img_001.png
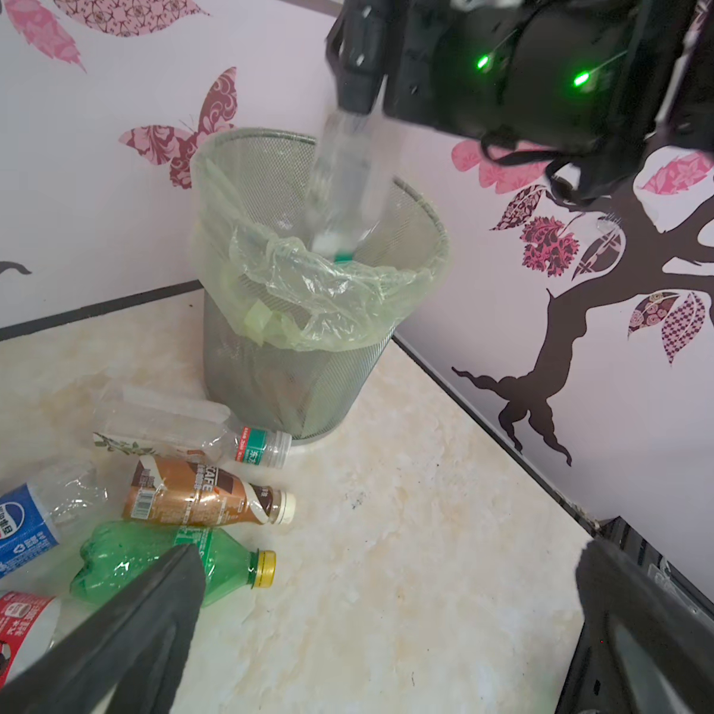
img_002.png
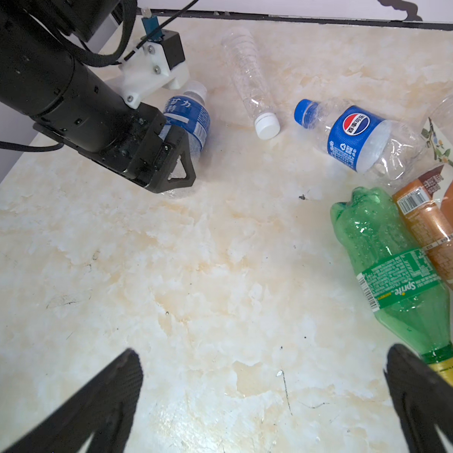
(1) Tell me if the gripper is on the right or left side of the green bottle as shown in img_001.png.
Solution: right
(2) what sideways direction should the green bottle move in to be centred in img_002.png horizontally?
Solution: left
